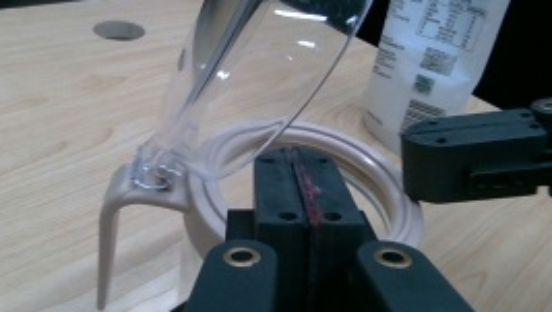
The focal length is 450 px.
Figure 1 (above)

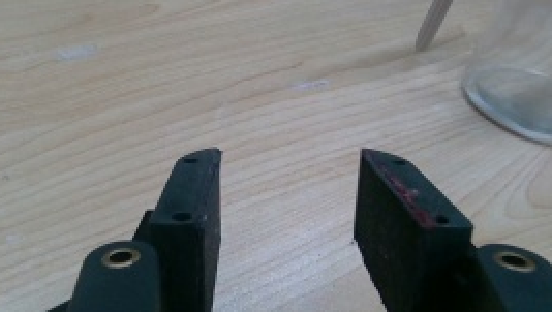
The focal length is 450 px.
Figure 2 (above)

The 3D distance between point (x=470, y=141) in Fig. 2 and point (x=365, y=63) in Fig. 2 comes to 7.6cm.
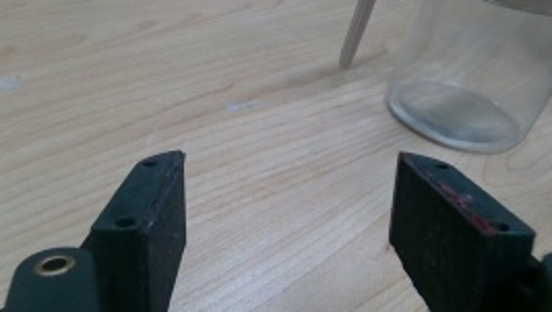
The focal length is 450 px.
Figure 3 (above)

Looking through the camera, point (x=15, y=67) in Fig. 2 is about 21.8cm away.
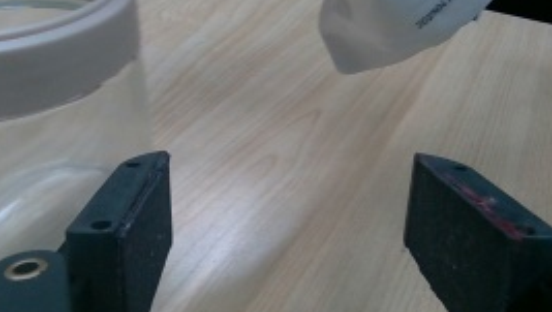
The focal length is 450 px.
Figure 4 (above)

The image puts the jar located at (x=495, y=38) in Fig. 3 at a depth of 20.4cm.
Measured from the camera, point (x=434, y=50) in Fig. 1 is 31.3cm away.
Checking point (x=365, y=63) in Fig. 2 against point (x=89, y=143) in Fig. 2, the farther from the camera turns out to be point (x=365, y=63) in Fig. 2.
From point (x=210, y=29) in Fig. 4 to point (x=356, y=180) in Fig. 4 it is 17.8cm.
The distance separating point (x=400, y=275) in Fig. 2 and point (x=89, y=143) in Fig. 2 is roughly 14.7cm.
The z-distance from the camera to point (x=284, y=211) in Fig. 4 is 18.9cm.
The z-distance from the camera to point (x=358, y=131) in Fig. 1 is 37.2cm.
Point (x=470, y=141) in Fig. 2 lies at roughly 22.1cm from the camera.
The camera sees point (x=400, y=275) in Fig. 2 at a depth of 8.3cm.
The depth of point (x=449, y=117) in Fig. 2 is 23.4cm.
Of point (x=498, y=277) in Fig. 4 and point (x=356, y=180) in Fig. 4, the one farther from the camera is point (x=356, y=180) in Fig. 4.
